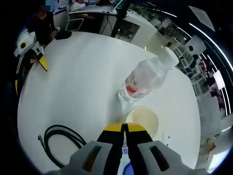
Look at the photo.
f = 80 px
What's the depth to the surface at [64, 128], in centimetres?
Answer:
~13 cm
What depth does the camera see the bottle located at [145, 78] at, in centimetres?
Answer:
~13 cm
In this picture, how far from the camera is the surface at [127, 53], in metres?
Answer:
~0.33 m
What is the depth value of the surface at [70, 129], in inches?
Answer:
~5 in
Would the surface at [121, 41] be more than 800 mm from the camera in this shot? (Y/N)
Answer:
N
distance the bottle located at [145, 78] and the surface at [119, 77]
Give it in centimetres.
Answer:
~14 cm
